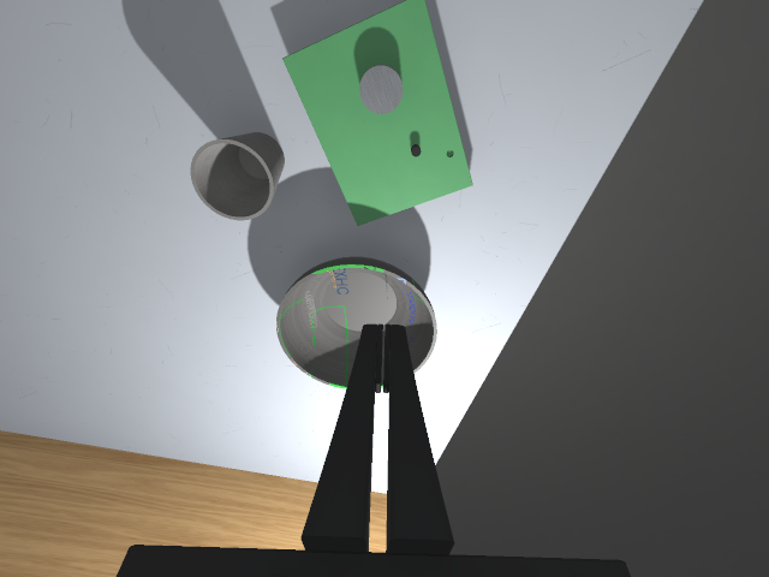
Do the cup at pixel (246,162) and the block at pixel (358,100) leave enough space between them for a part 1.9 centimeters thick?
yes
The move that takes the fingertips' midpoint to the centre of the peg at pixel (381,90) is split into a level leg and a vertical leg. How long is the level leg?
4.6 centimeters
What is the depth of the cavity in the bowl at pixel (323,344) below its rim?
5.8 centimeters
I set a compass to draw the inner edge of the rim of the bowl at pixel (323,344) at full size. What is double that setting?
16.3 centimeters
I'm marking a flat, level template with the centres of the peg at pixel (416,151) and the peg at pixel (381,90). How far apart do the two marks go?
5.7 centimeters
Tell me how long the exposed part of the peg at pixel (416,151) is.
0.9 centimeters
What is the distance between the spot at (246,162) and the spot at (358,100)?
12.8 centimeters
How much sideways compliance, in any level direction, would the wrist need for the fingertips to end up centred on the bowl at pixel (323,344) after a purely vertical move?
18.6 centimeters
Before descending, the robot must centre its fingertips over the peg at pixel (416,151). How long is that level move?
2.3 centimeters
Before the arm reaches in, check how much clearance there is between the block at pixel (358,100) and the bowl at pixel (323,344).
3.1 centimeters
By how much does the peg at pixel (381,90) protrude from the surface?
1.7 centimeters
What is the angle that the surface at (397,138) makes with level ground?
0°
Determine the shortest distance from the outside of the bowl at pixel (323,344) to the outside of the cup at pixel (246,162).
7.4 centimeters
